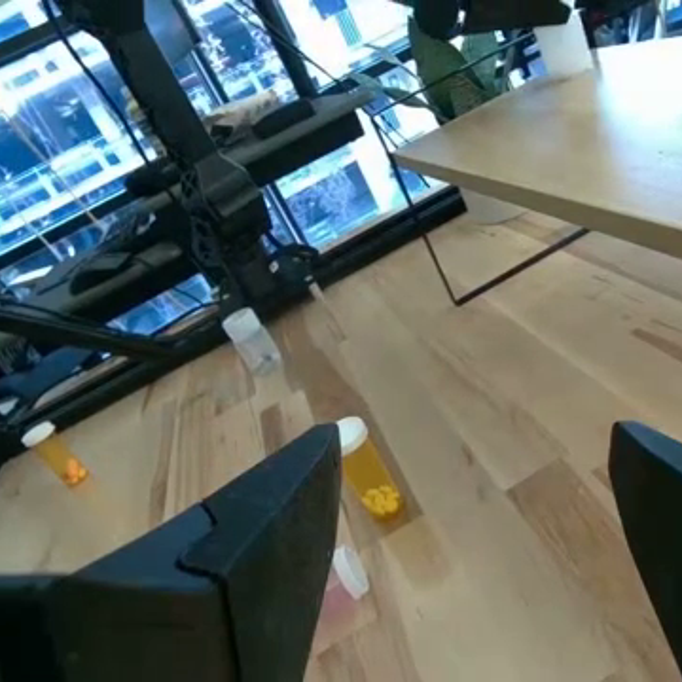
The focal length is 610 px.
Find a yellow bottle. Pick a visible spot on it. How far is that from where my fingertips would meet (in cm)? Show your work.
Where the fingertips would meet: pixel (486, 447), depth ≈ 10.9 cm
Yellow bottle: pixel (366, 472), depth ≈ 34.2 cm
Forward = object depth - fingertip depth = 34.2 - 10.9 = 23.3 cm
Right of the fingertips ≈ -4.4 cm
Down from the fingertips ≈ 5.4 cm
Total distance = √(forward² + right² + down²) = √(23.3² + (-4.4)² + 5.4²) = 24.3 cm
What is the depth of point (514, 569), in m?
0.294
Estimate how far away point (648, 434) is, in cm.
9.8
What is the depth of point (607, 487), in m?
0.314
